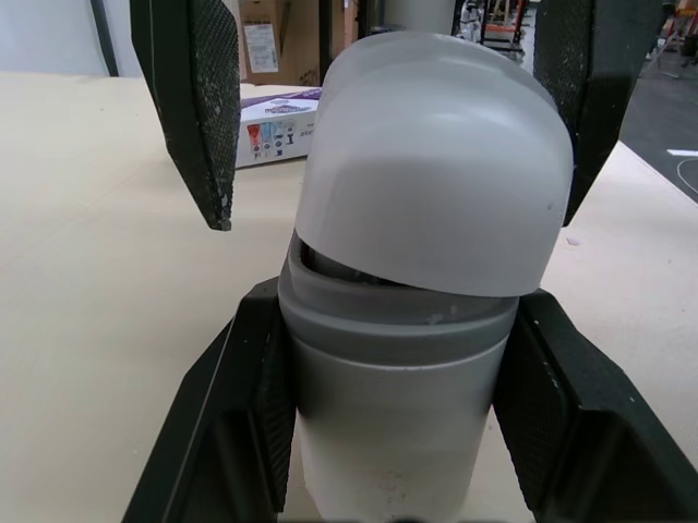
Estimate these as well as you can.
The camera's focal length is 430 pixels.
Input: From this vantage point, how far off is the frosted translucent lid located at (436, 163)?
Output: Roughly 5.6 centimeters.
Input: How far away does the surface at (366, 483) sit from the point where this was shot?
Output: Roughly 7.9 centimeters.
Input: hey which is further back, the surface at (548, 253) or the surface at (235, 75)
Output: The surface at (235, 75).
